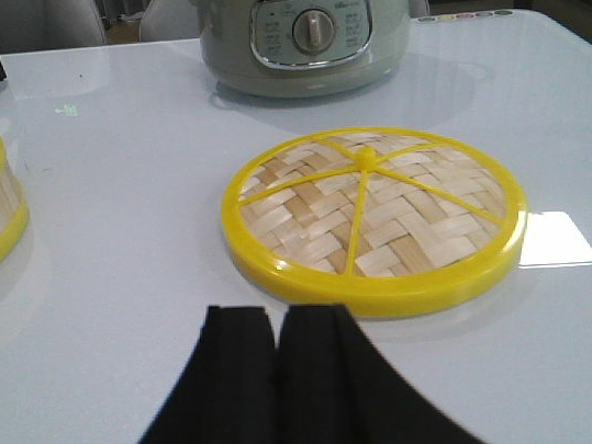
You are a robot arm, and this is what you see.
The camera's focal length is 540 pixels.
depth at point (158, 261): 38.6 centimetres
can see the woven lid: yes
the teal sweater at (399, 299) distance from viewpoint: not in this picture
